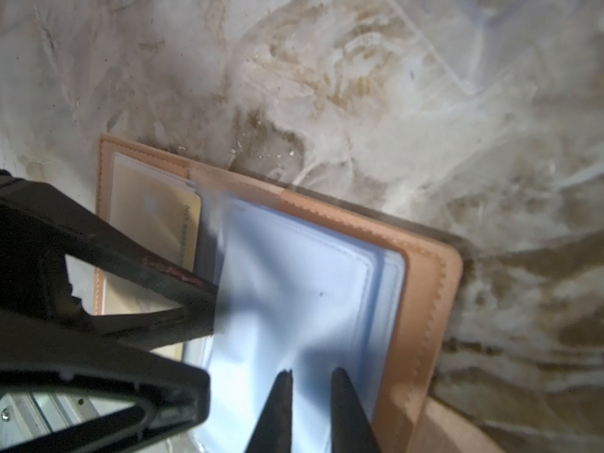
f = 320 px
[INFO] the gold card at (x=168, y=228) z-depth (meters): 0.136
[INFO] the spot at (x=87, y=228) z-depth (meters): 0.110
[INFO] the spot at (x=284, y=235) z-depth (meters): 0.106
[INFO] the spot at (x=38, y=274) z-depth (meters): 0.110
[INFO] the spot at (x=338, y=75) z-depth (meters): 0.094
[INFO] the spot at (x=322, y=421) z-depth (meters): 0.105
